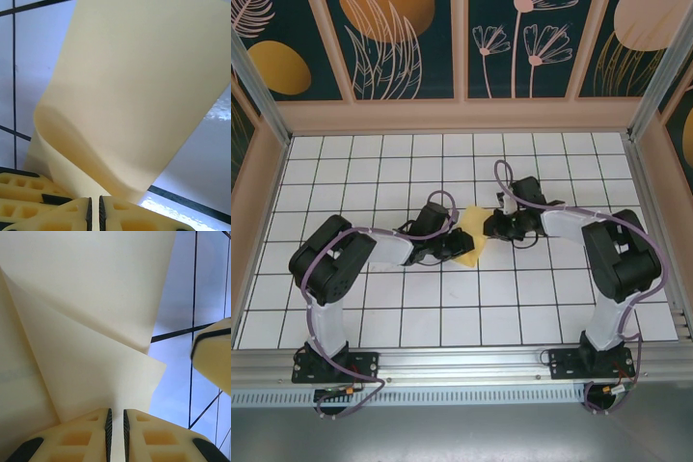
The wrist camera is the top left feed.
vertical distance from gripper axis to the curved paper located at (x=145, y=89) (tool frame) (inches)? Number only. Use signs: + is up.
Answer:
1.7
how far do I still have to push forward to be even with the curved paper located at (x=145, y=89)
[inches] Number only.
Answer:
1.4
Would you say the curved paper located at (x=145, y=89) is left or right of the gripper?
Answer:
right
